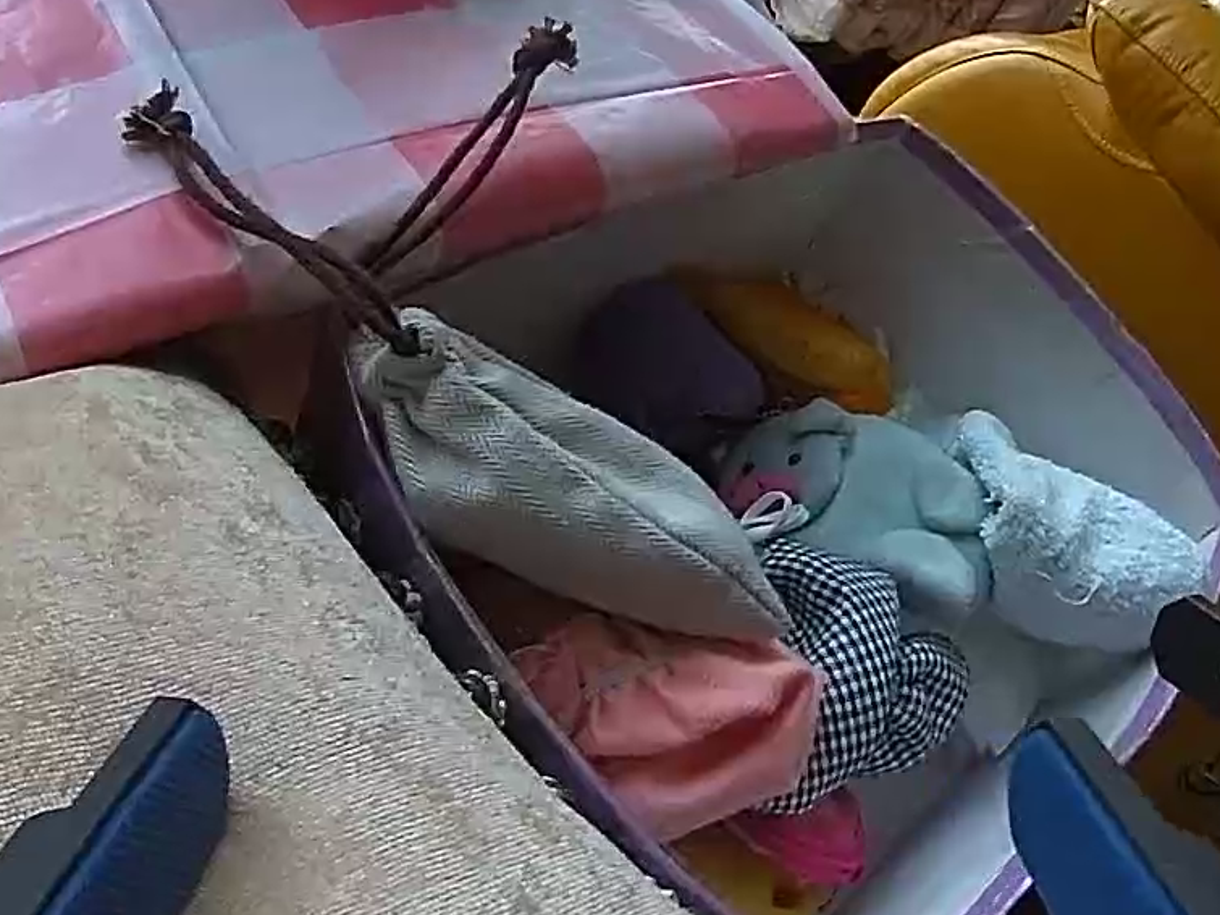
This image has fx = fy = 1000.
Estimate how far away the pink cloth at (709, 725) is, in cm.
25.3
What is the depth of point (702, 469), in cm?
38.3
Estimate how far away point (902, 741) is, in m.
0.295
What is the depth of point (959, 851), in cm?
29.8
